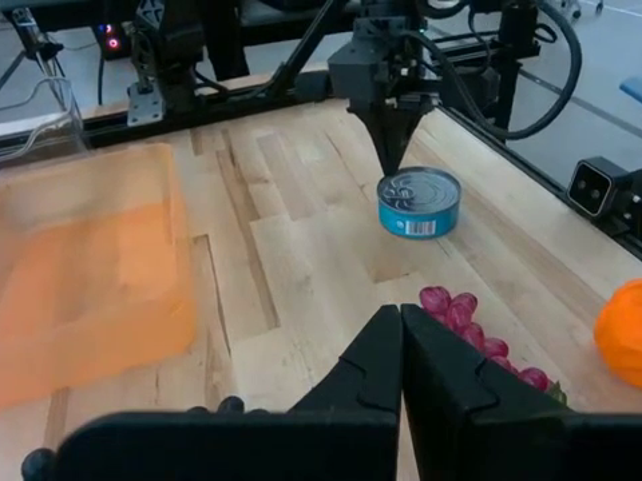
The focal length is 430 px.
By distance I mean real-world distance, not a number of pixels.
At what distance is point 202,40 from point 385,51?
39.1 centimetres

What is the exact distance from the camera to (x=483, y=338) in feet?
0.89

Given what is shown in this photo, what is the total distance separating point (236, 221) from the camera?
0.48m

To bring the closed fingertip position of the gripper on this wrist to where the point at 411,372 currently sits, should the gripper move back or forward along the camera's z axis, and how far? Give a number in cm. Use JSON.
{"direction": "back", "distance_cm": 2.3}

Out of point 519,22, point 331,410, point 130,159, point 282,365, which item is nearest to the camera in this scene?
point 331,410

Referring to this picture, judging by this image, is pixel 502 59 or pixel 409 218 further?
pixel 502 59

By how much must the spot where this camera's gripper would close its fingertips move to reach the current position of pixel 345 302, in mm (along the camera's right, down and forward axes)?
(2, 33, 264)

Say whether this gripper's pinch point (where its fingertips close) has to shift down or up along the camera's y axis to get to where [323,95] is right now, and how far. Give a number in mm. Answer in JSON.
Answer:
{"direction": "up", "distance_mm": 159}

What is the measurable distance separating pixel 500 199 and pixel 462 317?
0.22 metres

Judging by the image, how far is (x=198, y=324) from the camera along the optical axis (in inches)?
14.82

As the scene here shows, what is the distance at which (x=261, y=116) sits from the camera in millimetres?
690

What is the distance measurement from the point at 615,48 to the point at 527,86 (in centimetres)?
94.7

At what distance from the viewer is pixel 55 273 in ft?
1.48

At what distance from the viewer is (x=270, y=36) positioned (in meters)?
0.96

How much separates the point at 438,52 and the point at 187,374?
1.063 ft

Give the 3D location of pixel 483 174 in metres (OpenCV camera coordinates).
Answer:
(0.192, -0.078, 0.497)

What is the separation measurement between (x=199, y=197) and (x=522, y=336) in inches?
15.15

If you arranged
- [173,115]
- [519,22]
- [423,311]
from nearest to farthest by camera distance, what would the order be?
[423,311], [173,115], [519,22]

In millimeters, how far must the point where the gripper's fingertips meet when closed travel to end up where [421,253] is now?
309

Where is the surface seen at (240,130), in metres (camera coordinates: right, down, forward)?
(-0.119, -0.164, 0.659)

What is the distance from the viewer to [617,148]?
6.789ft

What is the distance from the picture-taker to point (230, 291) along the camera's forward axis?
15.77 inches

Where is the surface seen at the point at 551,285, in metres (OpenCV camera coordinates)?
(0.199, 0.039, 0.355)

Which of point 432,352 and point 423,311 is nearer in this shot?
point 432,352

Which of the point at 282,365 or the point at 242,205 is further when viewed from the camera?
the point at 242,205

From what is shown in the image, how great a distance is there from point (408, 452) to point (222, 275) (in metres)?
0.23

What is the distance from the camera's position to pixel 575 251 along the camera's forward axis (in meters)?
0.38
